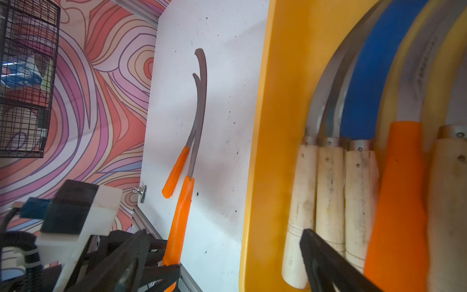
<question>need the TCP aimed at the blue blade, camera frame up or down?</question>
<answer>up</answer>
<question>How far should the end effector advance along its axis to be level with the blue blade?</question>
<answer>104 millimetres</answer>
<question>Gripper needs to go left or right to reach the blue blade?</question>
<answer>right</answer>
